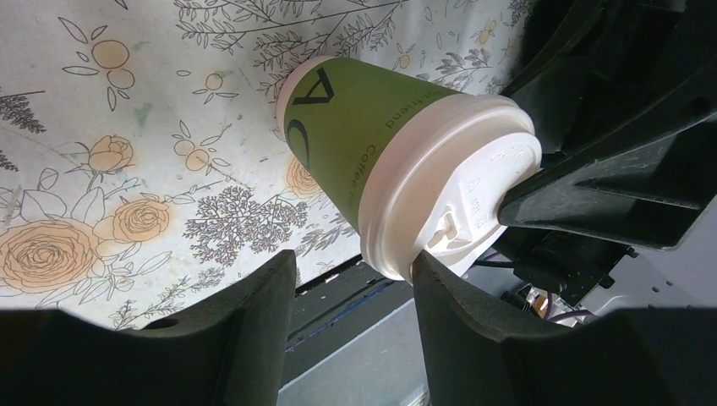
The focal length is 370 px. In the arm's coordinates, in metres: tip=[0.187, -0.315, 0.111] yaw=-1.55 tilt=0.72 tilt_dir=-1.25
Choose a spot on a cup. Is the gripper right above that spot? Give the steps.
Cup: pixel (371, 136)
Spot straight below the gripper: (354, 252)
Offset right in the picture: about 0.018 m
Offset up in the picture: about 0.043 m
Picture right, in the arm's axes = (cos(yaw), sin(yaw)) = (cos(-1.55), sin(-1.55)) = (0.021, -1.000)
Picture up, in the arm's axes = (-sin(yaw), cos(yaw)) = (1.000, 0.021)
Move = offset right * picture right + offset up * picture up = 0.018 * (0.021, -1.000) + 0.043 * (1.000, 0.021) = (0.043, -0.017) m
Goal = tip + move = (0.187, -0.315) + (0.043, -0.017) = (0.230, -0.332) m
Length of the move = sqrt(0.043^2 + (-0.017)^2) = 0.046 m
Lined up (within 0.02 m)? 0.046 >= 0.02, so no
